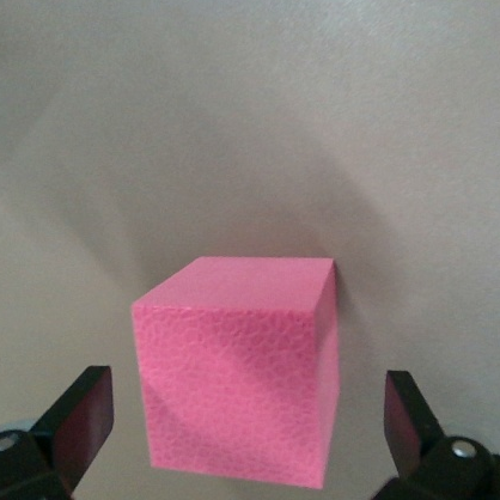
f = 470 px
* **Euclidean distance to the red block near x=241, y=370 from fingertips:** 1.0 in
